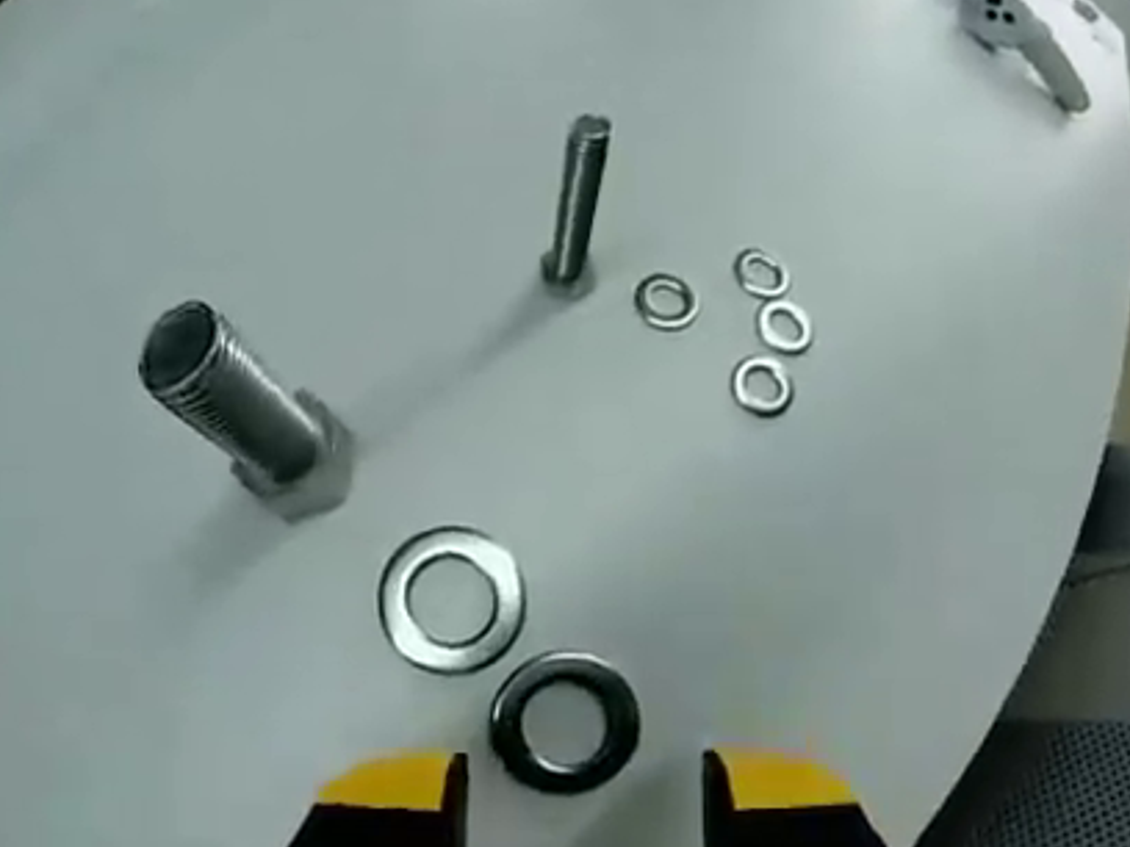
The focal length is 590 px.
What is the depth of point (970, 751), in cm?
14.3
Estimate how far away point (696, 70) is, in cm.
20.0
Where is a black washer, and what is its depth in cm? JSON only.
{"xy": [580, 668], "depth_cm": 13.8}
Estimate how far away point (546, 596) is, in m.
0.143
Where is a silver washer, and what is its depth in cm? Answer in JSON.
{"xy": [438, 654], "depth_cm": 13.6}
